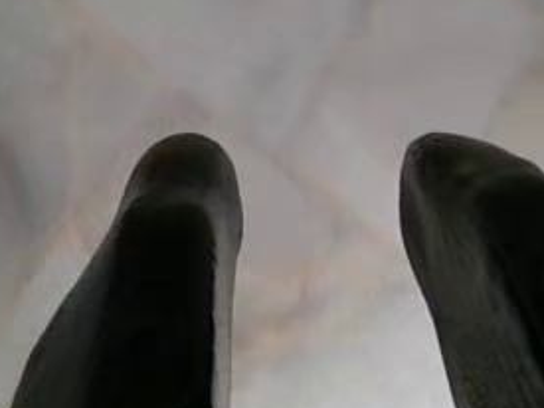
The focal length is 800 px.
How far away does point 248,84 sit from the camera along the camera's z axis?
69.8 cm

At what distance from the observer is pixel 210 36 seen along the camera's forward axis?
69.6cm

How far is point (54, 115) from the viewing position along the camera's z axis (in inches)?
26.53

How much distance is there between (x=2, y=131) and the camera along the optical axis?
66.7 cm

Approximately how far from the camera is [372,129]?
2.334 ft

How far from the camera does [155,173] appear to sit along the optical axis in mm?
85

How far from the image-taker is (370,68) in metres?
0.71

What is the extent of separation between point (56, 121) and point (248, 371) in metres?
0.27

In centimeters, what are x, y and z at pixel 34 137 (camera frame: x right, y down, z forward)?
(-20.2, -5.6, 67.1)

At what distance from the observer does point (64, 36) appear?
678mm

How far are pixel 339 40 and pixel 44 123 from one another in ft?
0.89

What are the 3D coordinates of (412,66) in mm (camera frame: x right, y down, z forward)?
(127, -125, 722)

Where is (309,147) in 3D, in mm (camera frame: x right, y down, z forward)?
(33, -50, 703)

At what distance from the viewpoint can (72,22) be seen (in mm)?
680
